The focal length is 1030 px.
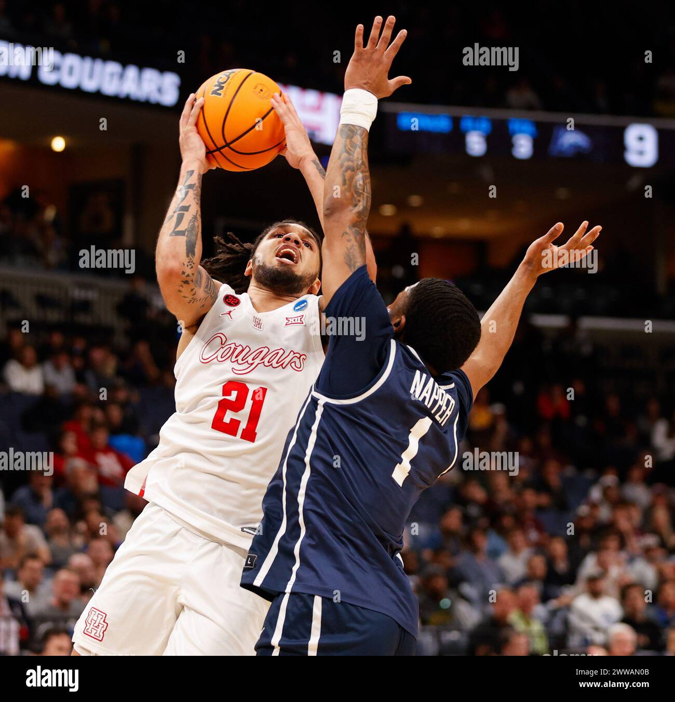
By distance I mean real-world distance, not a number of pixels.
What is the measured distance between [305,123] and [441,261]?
10229 mm

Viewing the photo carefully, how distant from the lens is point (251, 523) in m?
3.49

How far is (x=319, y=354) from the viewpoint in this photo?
12.0 feet

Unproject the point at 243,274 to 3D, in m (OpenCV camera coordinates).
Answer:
(-0.38, -0.31, 4.23)

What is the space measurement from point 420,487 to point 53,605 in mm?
4607

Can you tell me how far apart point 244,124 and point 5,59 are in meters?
8.26

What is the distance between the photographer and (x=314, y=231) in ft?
12.9

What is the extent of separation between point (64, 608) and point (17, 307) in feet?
18.4

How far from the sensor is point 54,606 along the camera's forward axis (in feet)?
22.8

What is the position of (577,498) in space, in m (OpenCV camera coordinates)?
(2.78, 1.72, 11.95)

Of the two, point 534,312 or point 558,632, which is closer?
point 558,632

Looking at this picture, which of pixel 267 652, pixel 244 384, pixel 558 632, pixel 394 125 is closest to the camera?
pixel 267 652

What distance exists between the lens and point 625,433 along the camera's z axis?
1368 centimetres

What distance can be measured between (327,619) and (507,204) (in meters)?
16.8

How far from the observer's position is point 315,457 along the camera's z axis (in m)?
2.92

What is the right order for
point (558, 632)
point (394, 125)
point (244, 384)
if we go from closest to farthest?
point (244, 384)
point (558, 632)
point (394, 125)

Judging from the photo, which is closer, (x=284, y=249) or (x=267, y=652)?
(x=267, y=652)

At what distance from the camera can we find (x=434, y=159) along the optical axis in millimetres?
15672

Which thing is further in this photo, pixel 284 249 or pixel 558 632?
pixel 558 632

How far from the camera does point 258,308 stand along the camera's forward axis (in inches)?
148

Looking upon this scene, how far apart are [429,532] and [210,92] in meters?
6.73

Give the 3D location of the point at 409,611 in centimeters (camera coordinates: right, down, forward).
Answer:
(21, 74, 293)

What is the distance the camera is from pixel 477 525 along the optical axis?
998cm
